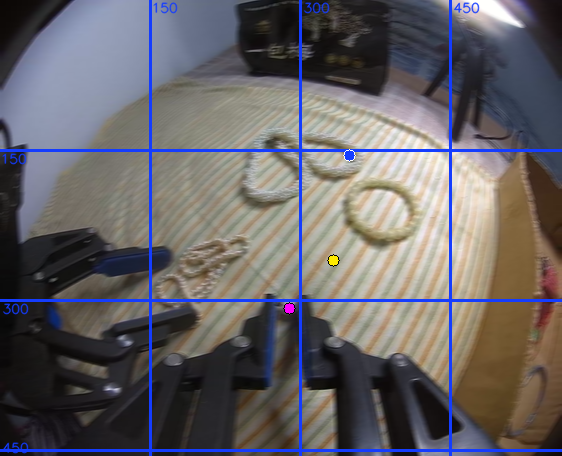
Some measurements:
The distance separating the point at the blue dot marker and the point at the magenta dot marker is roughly 13.9 cm.
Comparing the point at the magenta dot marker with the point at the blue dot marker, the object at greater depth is the point at the blue dot marker.
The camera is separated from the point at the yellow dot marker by 13.5 cm.
